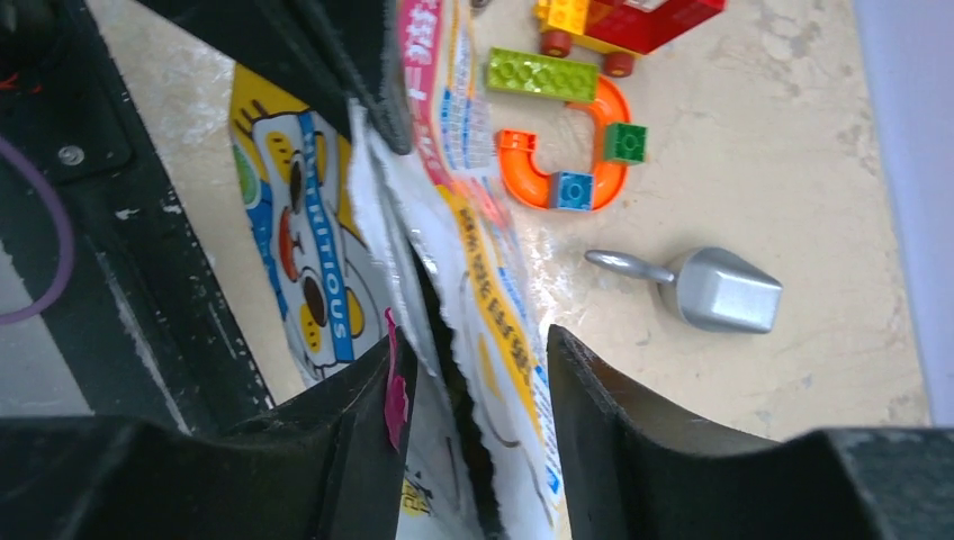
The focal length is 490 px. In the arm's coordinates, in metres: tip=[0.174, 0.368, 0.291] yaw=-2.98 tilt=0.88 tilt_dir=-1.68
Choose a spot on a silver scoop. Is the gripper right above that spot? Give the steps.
Silver scoop: pixel (720, 293)
Going straight down, the gripper lands at: (479, 363)
Gap right in the image ≈ 0.332 m
Gap up in the image ≈ 0.018 m
Image right, in the arm's axes = (cos(yaw), sin(yaw)) = (cos(-2.98), sin(-2.98)) = (-0.987, -0.161)
Image up, in the arm's axes = (-sin(yaw), cos(yaw)) = (0.161, -0.987)
Move = gap right × image right + gap up × image up = 0.332 × (-0.987, -0.161) + 0.018 × (0.161, -0.987) = (-0.325, -0.071) m
Goal = tip + move = (0.174, 0.368) + (-0.325, -0.071) = (-0.151, 0.297) m
Length of the move = √((-0.325)² + (-0.071)²) = 0.333 m
Lined up (within 0.02 m)? 0.333 ≥ 0.02, so no
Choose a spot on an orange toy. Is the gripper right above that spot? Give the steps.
Orange toy: pixel (524, 179)
Going straight down, the gripper lands at: (479, 363)
Gap right in the image ≈ 0.118 m
Gap up in the image ≈ 0.116 m
Image right, in the arm's axes = (cos(yaw), sin(yaw)) = (cos(-2.98), sin(-2.98)) = (-0.987, -0.161)
Image up, in the arm's axes = (-sin(yaw), cos(yaw)) = (0.161, -0.987)
Move = gap right × image right + gap up × image up = 0.118 × (-0.987, -0.161) + 0.116 × (0.161, -0.987) = (-0.098, -0.133) m
Goal = tip + move = (0.174, 0.368) + (-0.098, -0.133) = (0.076, 0.235) m
Length of the move = √((-0.098)² + (-0.133)²) = 0.165 m
Lined up (within 0.02 m)? 0.165 ≥ 0.02, so no
